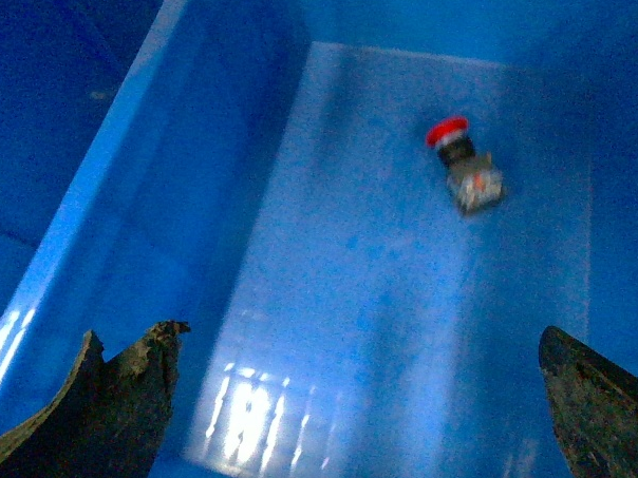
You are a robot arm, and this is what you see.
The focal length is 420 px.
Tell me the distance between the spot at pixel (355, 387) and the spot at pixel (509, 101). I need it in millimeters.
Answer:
About 282 mm
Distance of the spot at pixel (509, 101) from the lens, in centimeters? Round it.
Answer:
About 37 cm
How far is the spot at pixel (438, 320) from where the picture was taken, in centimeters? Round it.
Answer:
About 31 cm
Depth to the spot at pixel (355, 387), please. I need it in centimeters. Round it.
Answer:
About 30 cm
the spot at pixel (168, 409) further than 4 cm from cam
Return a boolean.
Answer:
True
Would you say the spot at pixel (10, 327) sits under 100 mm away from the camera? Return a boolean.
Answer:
False
